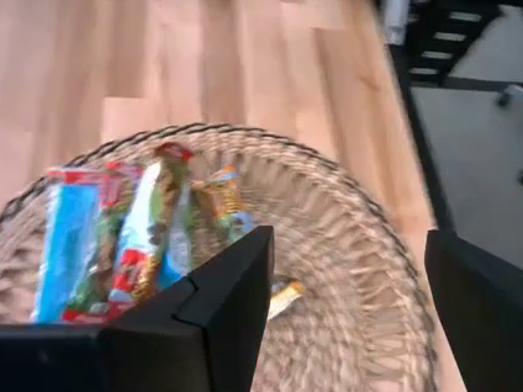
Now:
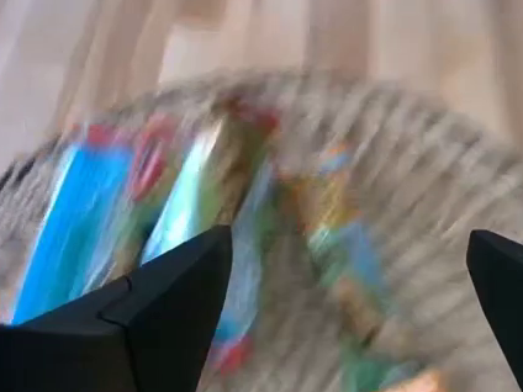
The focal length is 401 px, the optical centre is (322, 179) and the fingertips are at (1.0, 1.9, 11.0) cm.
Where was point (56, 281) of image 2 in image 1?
[63, 268]
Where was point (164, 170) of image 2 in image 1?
[122, 193]
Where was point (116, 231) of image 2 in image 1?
[97, 233]
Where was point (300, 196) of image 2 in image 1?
[207, 198]
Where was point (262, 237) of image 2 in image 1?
[189, 223]
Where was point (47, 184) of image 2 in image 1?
[35, 213]
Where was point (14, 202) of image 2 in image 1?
[13, 228]
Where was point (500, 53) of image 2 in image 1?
[325, 101]
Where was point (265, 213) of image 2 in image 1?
[190, 211]
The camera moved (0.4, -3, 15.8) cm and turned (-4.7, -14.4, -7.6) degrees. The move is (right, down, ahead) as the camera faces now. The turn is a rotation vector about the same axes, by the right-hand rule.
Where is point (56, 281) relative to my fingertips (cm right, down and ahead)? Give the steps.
In image 1: (63, 268)
Lens distortion: small
With the camera's turn undone = (63, 268) rotated by (4.7, 14.4, 7.6) degrees = (184, 201)
Parallax in x = 184 − 56 = 128 px
Pixels from centre = 184 − 322 = -138 px
Depth = (focal length × move right − pixels from centre × move ahead) ÷ parallax = (401 × 0.4 − (-138) × 15.8) ÷ 128 = (160.4 − (-2180.4)) ÷ 128 = 2340.8 ÷ 128 = 18.3 cm
Right of the camera ≈ -12.3 cm
Down from the camera ≈ 4.7 cm
Offset = (right, down, depth) − fingertips = (-12.3, 4.7, 18.3) − (1.0, 1.9, 11.0) = (-13.3, 2.8, 7.3) cm
Is that point where the fingertips would close? no
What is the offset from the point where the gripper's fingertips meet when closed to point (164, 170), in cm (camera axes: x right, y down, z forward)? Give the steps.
In image 1: (122, 193)
Lens distortion: small
With the camera's turn undone = (122, 193) rotated by (4.7, 14.4, 7.6) degrees = (237, 142)
Parallax in x = 237 − 164 = 73 px
Pixels from centre = 237 − 322 = -85 px
Depth = (focal length × move right − pixels from centre × move ahead) ÷ parallax = (401 × 0.4 − (-85) × 15.8) ÷ 73 = (160.4 − (-1343)) ÷ 73 = 1503.4 ÷ 73 = 20.6 cm
Right of the camera = (x − centre x) × depth ÷ focal length = (164 − 322) × 20.6 ÷ 401 = -8.1 cm
Down from the camera = (y − centre y) × depth ÷ focal length = (170 − 179) × 20.6 ÷ 401 = -0.5 cm
Offset = (right, down, depth) − fingertips = (-8.1, -0.5, 20.6) − (1.0, 1.9, 11.0) = (-9.1, -2.4, 9.6) cm
Is that point where the fingertips would close? no
